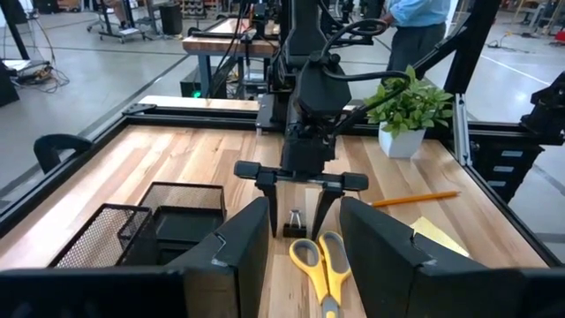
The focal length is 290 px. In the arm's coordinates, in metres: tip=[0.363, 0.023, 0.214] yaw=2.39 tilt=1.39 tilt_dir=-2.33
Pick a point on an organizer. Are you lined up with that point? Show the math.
Organizer: pixel (168, 221)
Going straight down, the gripper lands: below the picture
Offset right in the picture ≈ -0.174 m
Offset up in the picture ≈ 0.230 m
Picture right, in the arm's axes = (cos(yaw), sin(yaw)) = (cos(2.39), sin(2.39)) = (-0.731, 0.683)
Picture up, in the arm's axes = (-sin(yaw), cos(yaw)) = (-0.683, -0.731)
Move = offset right × picture right + offset up × picture up = -0.174 × (-0.731, 0.683) + 0.230 × (-0.683, -0.731) = (-0.030, -0.287) m
Target = tip + move = (0.363, 0.023) + (-0.030, -0.287) = (0.333, -0.264) m
Length of the move = √((-0.030)² + (-0.287)²) = 0.289 m
Lined up (within 0.02 m)? 0.289 ≥ 0.02, so no
